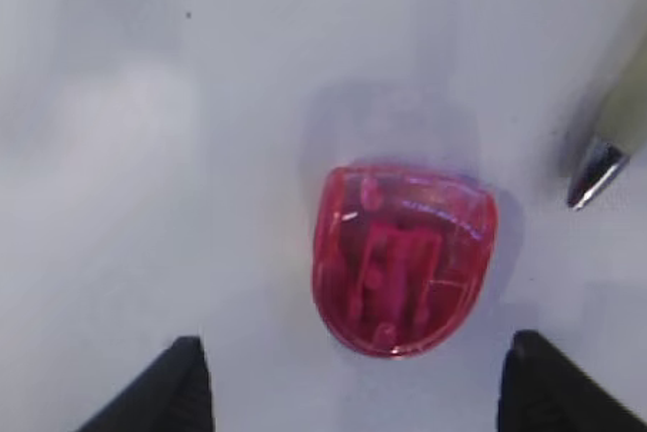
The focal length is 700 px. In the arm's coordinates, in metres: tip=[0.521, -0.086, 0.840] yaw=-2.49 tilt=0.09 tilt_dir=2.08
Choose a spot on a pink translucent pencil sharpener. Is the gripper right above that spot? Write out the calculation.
Pink translucent pencil sharpener: pixel (403, 259)
Spot straight below the gripper: (351, 265)
Error right in the picture ≈ 0.011 m
Error up in the picture ≈ 0.002 m
Picture right, in the arm's axes = (cos(yaw), sin(yaw)) = (cos(-2.49), sin(-2.49)) = (-0.795, -0.606)
Picture up, in the arm's axes = (-sin(yaw), cos(yaw)) = (0.606, -0.795)
Move = error right * picture right + error up * picture up = 0.011 * (-0.795, -0.606) + 0.002 * (0.606, -0.795) = (-0.008, -0.008) m
New position = tip + move = (0.521, -0.086) + (-0.008, -0.008) = (0.513, -0.094) m
Length of the move = sqrt((-0.008)^2 + (-0.008)^2) = 0.011 m
Lined up (within 0.02 m)? 0.011 < 0.02, so yes
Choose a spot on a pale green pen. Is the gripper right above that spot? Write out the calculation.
Pale green pen: pixel (642, 92)
Spot straight below the gripper: (351, 265)
Error right in the picture ≈ 0.058 m
Error up in the picture ≈ 0.034 m
Picture right, in the arm's axes = (cos(yaw), sin(yaw)) = (cos(-2.49), sin(-2.49)) = (-0.795, -0.606)
Picture up, in the arm's axes = (-sin(yaw), cos(yaw)) = (0.606, -0.795)
Move = error right * picture right + error up * picture up = 0.058 * (-0.795, -0.606) + 0.034 * (0.606, -0.795) = (-0.026, -0.062) m
New position = tip + move = (0.521, -0.086) + (-0.026, -0.062) = (0.495, -0.148) m
Length of the move = sqrt((-0.026)^2 + (-0.062)^2) = 0.067 m
Lined up (within 0.02 m)? 0.067 >= 0.02, so no
